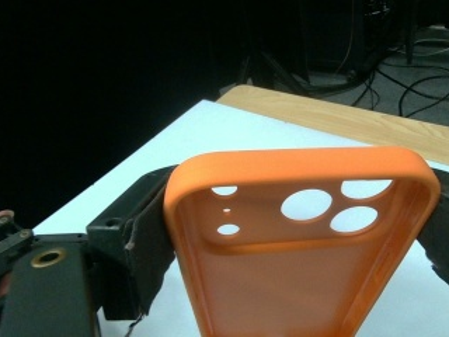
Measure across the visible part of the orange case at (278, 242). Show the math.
Physical span ≈ 6.8 cm
Opposite edges: (174, 246), (412, 239)
Apparent span = √((412 - 174)² + (246 - 239)²) = 238 px
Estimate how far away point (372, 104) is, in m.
1.509
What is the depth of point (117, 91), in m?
1.043
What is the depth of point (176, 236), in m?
0.080
